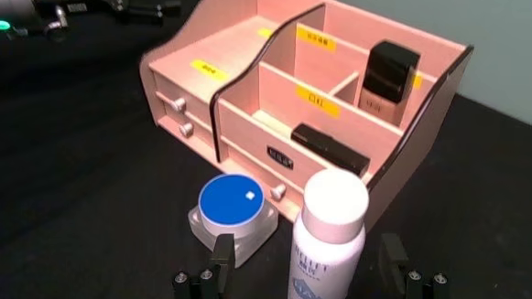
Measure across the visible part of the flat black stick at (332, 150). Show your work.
Physical size ≈ 7.8 cm
Endpoints: (294, 129), (366, 169)
Size in the image = √((366 - 294)² + (169 - 129)²) = 82 px
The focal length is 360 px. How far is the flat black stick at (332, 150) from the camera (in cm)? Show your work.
Distance = focal length · physical size / size in the image = 360 · 7.8 / 82 = 34.2 cm
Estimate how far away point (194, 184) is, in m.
0.373
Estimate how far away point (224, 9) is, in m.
0.439
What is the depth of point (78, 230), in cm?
32.9
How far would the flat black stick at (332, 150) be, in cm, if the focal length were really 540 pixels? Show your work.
Distance = focal length · physical size / size in the image = 540 · 7.8 / 82 = 51.4 cm
